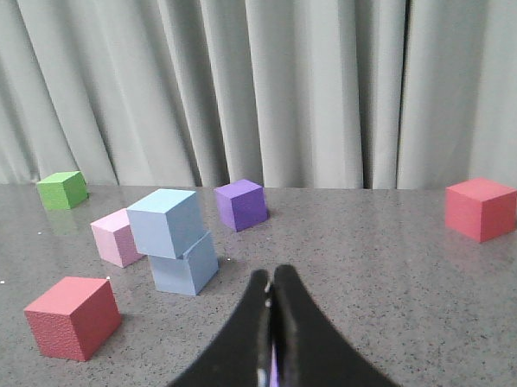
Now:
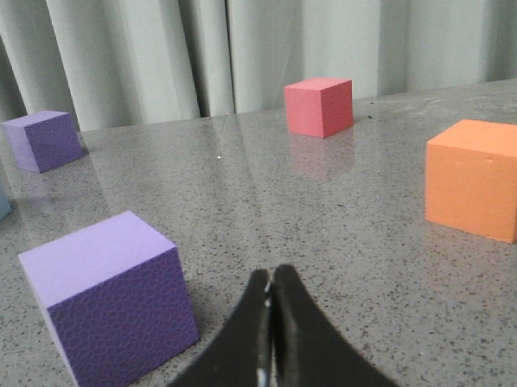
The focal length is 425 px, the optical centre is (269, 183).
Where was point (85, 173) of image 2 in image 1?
[268, 239]
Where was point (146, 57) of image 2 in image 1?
[324, 135]
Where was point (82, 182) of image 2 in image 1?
[266, 250]
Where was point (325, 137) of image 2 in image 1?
[482, 242]
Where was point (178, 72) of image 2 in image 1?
[349, 149]
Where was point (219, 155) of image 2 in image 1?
[377, 244]
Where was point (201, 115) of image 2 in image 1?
[364, 186]
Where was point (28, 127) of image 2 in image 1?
[233, 199]
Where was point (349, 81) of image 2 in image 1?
[515, 192]
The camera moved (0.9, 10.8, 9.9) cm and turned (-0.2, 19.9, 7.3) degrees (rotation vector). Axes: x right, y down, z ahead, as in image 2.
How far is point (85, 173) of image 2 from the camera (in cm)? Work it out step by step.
In image 1: (268, 239)
Lens distortion: small
With the camera's turn undone = (268, 239) rotated by (0.2, -19.9, -7.3) degrees = (122, 250)
Shift in y = 250 − 173 = 77 px
Pixels from centre = 250 − 183 = 67 px
Depth = (focal length × move down − pixels from centre × move ahead) ÷ shift = (425 × 10.8 − 67 × 9.9) ÷ 77 = (4590 − 663.3) ÷ 77 = 3926.7 ÷ 77 = 51.0 cm
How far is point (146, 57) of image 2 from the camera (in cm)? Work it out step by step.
In image 1: (324, 135)
Lens distortion: small
With the camera's turn undone = (324, 135) rotated by (0.2, -19.9, -7.3) degrees = (168, 135)
Shift in y = 135 − 57 = 78 px
Pixels from centre = 135 − 183 = -48 px
Depth = (focal length × move down − pixels from centre × move ahead) ÷ shift = (425 × 10.8 − (-48) × 9.9) ÷ 78 = (4590 − (-475.2)) ÷ 78 = 5065.2 ÷ 78 = 64.9 cm
